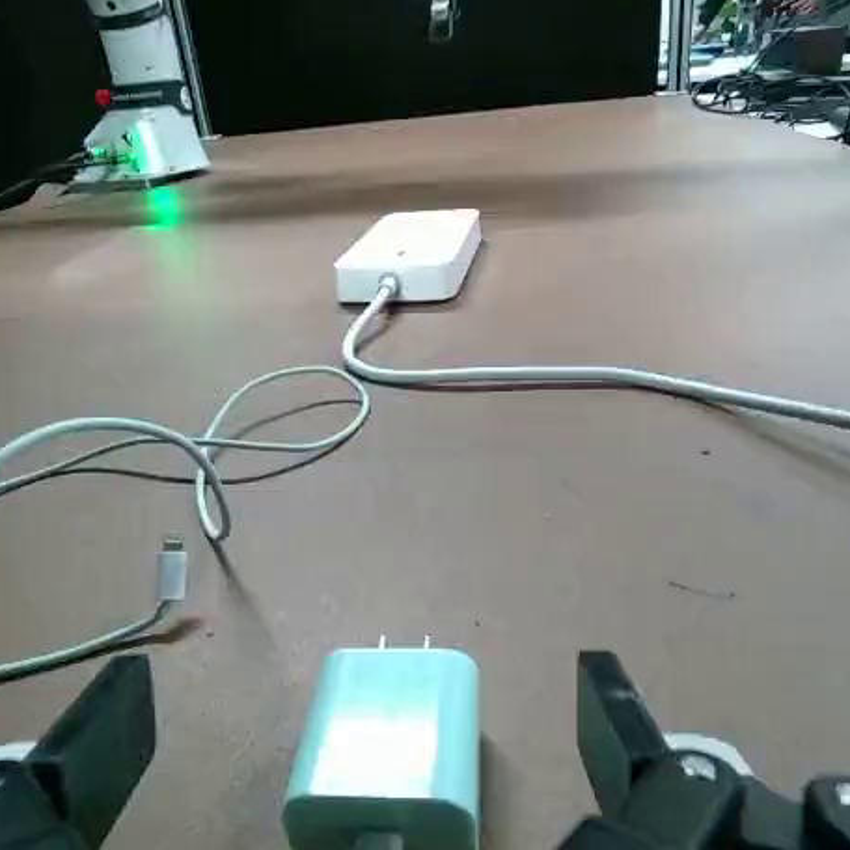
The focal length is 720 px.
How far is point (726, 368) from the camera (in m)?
0.37
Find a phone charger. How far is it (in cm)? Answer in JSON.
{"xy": [384, 750], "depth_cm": 16.1}
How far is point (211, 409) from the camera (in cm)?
38.6
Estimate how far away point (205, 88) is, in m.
1.74
